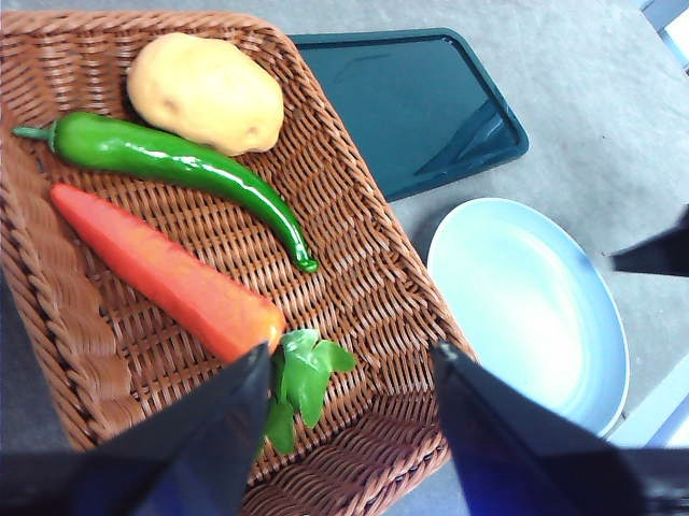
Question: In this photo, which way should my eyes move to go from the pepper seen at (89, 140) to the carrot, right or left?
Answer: right

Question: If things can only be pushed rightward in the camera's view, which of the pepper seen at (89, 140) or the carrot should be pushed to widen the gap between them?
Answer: the carrot

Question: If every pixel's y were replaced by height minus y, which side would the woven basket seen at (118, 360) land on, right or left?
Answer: left

